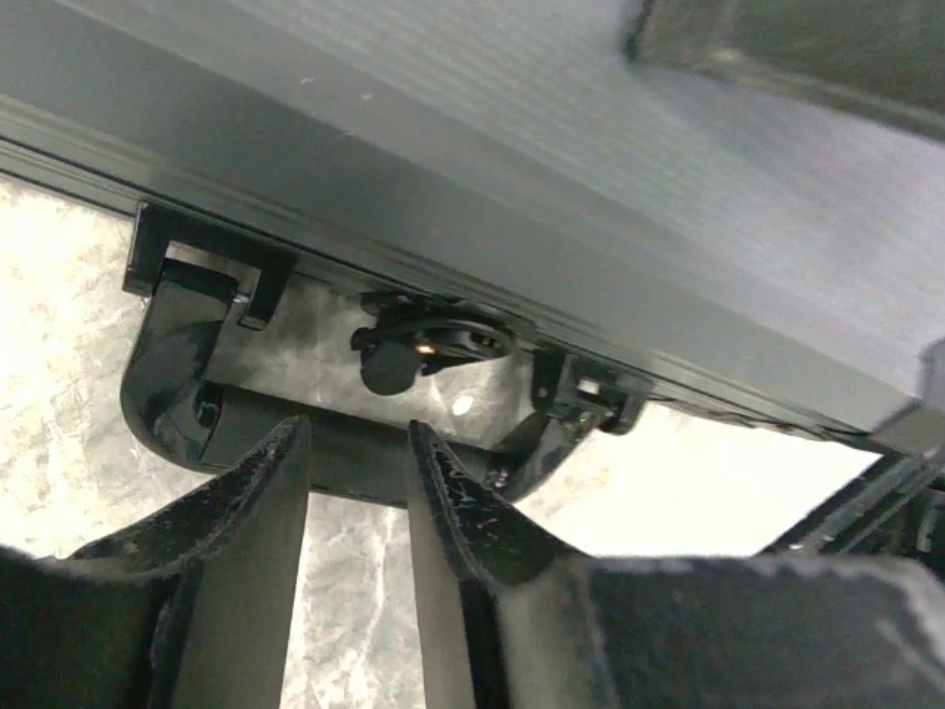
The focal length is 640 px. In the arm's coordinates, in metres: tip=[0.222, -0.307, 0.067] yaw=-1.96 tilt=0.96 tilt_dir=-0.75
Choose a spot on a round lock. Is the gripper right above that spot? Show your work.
Round lock: at (390, 368)
Where the gripper would land: (285, 412)
Error right in the image ≈ 0.016 m
Error up in the image ≈ 0.015 m
Image right, in the arm's axes = (cos(yaw), sin(yaw)) = (cos(-1.96), sin(-1.96)) = (-0.379, -0.925)
Image up, in the arm's axes = (-sin(yaw), cos(yaw)) = (0.925, -0.379)
Move = error right · image right + error up · image up = 0.016 · (-0.379, -0.925) + 0.015 · (0.925, -0.379) = (0.008, -0.020) m
Target = tip + move = (0.222, -0.307) + (0.008, -0.020) = (0.230, -0.327) m
Length of the move = √(0.008² + (-0.020)²) = 0.022 m
Lined up (within 0.02 m)? 0.022 ≥ 0.02, so no
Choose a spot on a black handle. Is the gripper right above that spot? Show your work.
Black handle: at (166, 399)
Where the gripper would land: (285, 412)
Error right in the image ≈ -0.039 m
Error up in the image ≈ 0.007 m
Image right, in the arm's axes = (cos(yaw), sin(yaw)) = (cos(-1.96), sin(-1.96)) = (-0.379, -0.925)
Image up, in the arm's axes = (-sin(yaw), cos(yaw)) = (0.925, -0.379)
Move = error right · image right + error up · image up = -0.039 · (-0.379, -0.925) + 0.007 · (0.925, -0.379) = (0.021, 0.033) m
Target = tip + move = (0.222, -0.307) + (0.021, 0.033) = (0.243, -0.274) m
Length of the move = √(0.021² + 0.033²) = 0.039 m
Lined up (within 0.02 m)? 0.039 ≥ 0.02, so no
